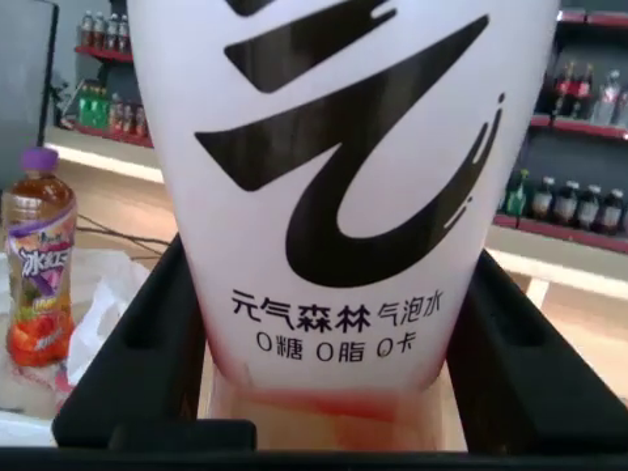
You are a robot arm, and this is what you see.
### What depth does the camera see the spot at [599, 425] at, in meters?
0.066

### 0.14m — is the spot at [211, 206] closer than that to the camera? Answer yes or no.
Yes

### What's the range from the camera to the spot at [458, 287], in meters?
0.079

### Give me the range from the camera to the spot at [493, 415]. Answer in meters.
0.077

